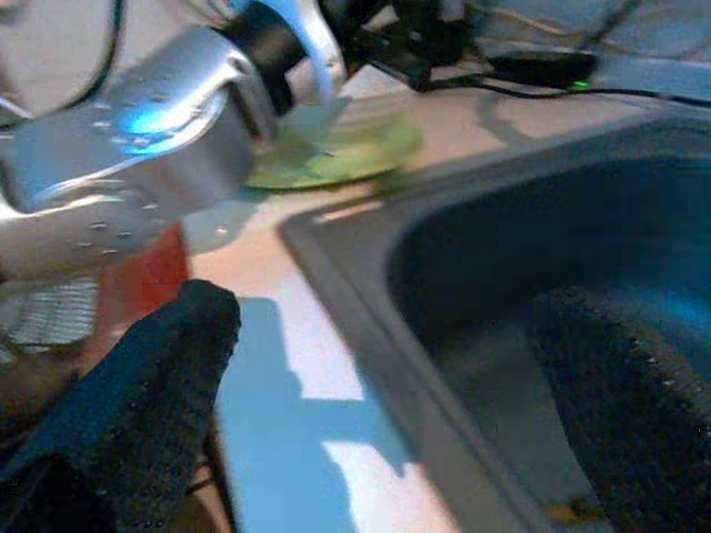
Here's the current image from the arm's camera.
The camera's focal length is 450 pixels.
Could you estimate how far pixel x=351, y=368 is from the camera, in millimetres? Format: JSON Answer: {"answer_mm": 211}
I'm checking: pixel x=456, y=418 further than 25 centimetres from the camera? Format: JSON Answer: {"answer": false}
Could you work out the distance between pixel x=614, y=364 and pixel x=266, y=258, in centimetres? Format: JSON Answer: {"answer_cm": 25.5}
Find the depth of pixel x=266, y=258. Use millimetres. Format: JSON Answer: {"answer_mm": 305}
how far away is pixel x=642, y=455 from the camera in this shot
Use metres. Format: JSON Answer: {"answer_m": 0.067}
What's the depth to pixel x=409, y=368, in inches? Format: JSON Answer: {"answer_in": 8.1}
